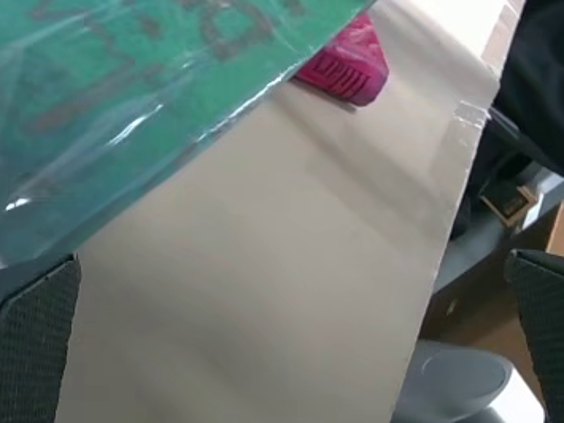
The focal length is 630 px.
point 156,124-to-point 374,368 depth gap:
2.8 cm
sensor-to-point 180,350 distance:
15.3 cm
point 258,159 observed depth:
21.9 cm
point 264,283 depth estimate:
18.7 cm
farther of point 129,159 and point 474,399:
Point 474,399
